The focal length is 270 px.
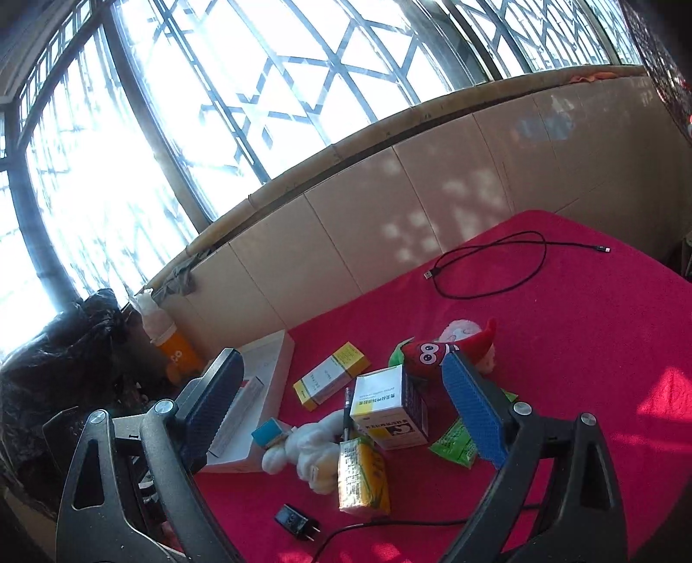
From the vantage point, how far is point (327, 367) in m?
0.39

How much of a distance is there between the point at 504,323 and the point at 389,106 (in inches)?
25.12

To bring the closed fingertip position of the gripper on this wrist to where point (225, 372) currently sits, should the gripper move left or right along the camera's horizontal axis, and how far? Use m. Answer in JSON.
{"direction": "left", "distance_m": 0.046}

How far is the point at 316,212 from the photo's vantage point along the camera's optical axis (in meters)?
0.52

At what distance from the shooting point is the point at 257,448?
0.973 feet

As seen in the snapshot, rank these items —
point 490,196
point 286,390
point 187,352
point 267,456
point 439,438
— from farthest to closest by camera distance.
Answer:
point 187,352 > point 490,196 > point 286,390 > point 267,456 > point 439,438

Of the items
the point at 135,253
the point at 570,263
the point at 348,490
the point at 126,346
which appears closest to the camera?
the point at 348,490

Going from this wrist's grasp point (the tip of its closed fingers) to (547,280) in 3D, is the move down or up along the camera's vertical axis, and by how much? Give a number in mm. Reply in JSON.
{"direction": "up", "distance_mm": 39}

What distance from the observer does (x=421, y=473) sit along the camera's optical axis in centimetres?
20.1

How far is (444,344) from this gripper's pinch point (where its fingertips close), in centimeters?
15.8

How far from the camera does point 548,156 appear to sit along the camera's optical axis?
0.44 m

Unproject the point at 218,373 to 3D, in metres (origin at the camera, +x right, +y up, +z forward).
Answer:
(-0.046, -0.034, 0.088)

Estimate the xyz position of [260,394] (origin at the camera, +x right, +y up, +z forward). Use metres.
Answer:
(-0.155, -0.209, 0.452)

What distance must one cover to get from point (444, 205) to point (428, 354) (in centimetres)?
37.1

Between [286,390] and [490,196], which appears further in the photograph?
[490,196]

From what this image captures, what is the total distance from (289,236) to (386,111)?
45.6cm

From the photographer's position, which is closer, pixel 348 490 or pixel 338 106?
pixel 348 490

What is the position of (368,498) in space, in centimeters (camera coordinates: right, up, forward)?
(2.1, -17.4, 16.2)

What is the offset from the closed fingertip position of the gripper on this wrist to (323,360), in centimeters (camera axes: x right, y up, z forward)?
(-3.4, -9.9, 32.5)

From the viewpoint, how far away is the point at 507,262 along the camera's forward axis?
0.39 m

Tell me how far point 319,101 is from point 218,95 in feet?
0.98

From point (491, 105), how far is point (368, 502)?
0.73 meters

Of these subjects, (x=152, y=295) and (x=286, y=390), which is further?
(x=152, y=295)

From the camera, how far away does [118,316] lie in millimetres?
609

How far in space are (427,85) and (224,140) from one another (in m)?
0.60

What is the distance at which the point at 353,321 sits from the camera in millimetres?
513

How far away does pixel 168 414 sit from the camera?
0.204ft
